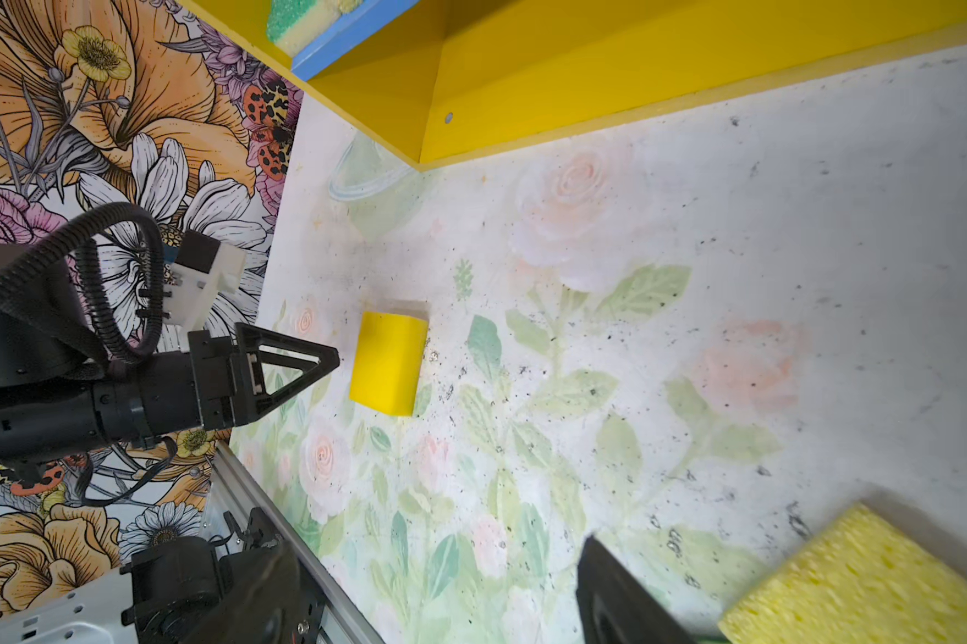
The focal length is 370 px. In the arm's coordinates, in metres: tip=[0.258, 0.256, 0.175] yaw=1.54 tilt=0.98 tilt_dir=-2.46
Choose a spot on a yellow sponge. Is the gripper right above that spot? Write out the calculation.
Yellow sponge: at (862, 596)
Where the gripper would land: (632, 490)
Gap right in the picture ≈ 0.083 m
Gap up in the picture ≈ -0.027 m
Picture right, in the arm's axes = (cos(yaw), sin(yaw)) = (cos(1.54), sin(1.54)) = (0.031, 1.000)
Picture up, in the arm's axes = (-sin(yaw), cos(yaw)) = (-1.000, 0.031)
Move = gap right × picture right + gap up × picture up = 0.083 × (0.031, 1.000) + (-0.027) × (-1.000, 0.031) = (0.030, 0.082) m
Target = tip + move = (0.258, 0.256) + (0.030, 0.082) = (0.288, 0.338) m
Length of the move = √(0.030² + 0.082²) = 0.087 m
Lined up (within 0.02 m)? 0.087 ≥ 0.02, so no
